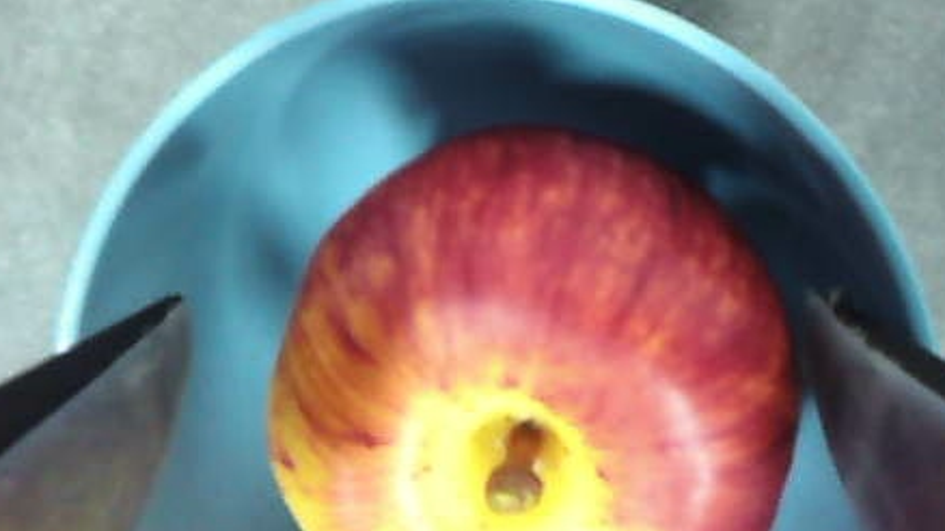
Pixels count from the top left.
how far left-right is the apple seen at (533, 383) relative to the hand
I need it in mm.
right by 3

